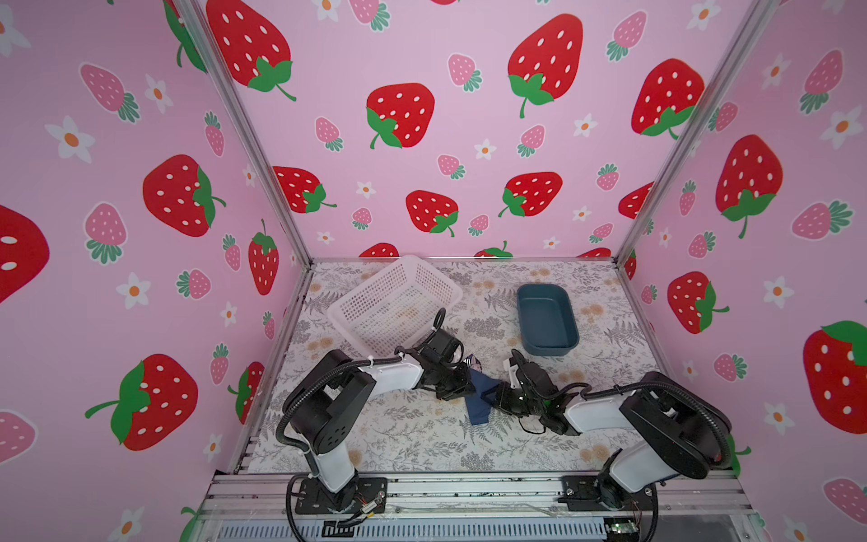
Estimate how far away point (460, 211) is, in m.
1.129
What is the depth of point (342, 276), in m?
1.199
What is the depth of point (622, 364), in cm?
97.2
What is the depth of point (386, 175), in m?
1.024
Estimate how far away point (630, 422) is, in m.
0.496
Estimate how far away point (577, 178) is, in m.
1.042
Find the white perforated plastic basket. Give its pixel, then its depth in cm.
(390, 312), 107.9 cm
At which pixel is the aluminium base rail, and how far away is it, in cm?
(467, 493), 77.0 cm
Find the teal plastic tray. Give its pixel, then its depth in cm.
(545, 313), 108.4 cm
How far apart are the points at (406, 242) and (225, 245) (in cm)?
57.2
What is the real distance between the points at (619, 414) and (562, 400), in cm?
17.6
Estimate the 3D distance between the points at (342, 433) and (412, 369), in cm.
18.2
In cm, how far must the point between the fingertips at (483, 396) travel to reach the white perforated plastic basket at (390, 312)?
40.0
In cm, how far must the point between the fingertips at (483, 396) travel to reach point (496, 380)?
6.1
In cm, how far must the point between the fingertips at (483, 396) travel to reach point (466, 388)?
10.5
